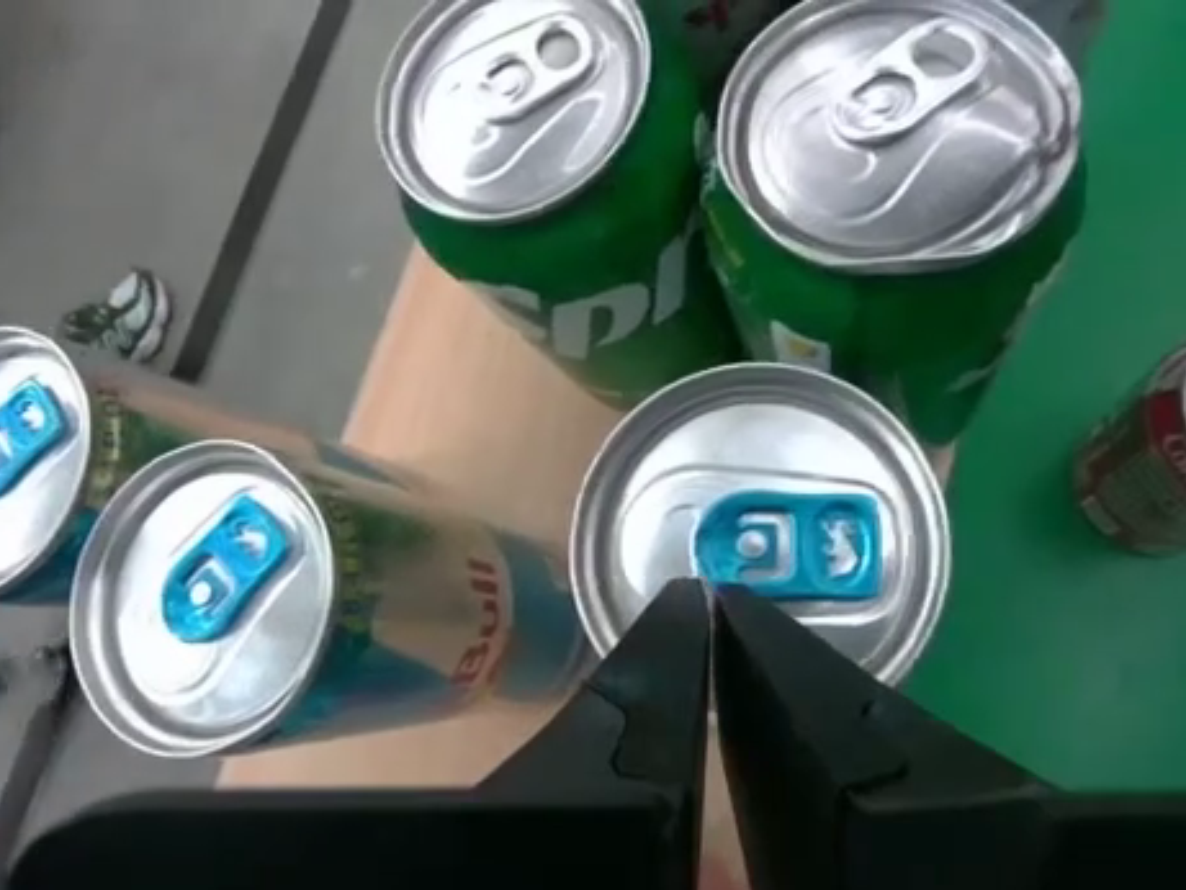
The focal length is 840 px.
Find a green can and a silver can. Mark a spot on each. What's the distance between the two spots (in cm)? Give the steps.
Green can: at (896, 165), depth ≈ 12.6 cm
Silver can: at (760, 479), depth ≈ 11.6 cm
Gap in the image plane ≈ 5.2 cm
Depth gap = 12.6 - 11.6 = 1.0 cm
Distance = √(gap in the image plane² + depth gap²) = √(5.2² + 1.0²) = 5.3 cm
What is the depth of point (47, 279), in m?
1.67
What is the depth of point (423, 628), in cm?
15.2
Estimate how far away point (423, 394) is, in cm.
28.4
